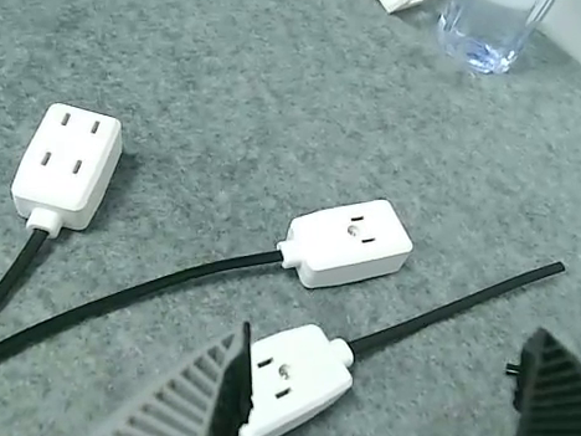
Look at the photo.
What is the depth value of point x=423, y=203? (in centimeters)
The camera is 28.8cm from point x=423, y=203.
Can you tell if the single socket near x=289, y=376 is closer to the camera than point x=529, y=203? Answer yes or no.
yes
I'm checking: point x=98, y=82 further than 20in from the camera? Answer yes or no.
no
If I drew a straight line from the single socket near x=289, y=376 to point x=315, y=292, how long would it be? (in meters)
About 0.054m apart.
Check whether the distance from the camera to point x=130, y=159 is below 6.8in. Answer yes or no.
no
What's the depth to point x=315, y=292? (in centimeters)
23.6cm from the camera.
